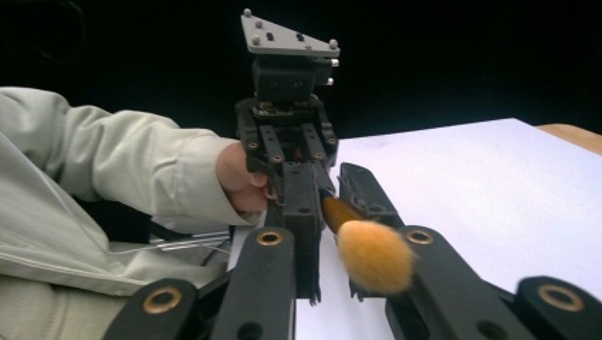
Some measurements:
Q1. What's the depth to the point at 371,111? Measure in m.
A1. 1.076 m

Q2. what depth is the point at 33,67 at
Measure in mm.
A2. 991 mm

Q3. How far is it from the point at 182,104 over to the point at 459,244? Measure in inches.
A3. 38.2 in

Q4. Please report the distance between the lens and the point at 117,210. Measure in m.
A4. 0.440 m

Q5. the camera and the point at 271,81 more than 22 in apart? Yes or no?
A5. No

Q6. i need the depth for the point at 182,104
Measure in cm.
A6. 104.2 cm

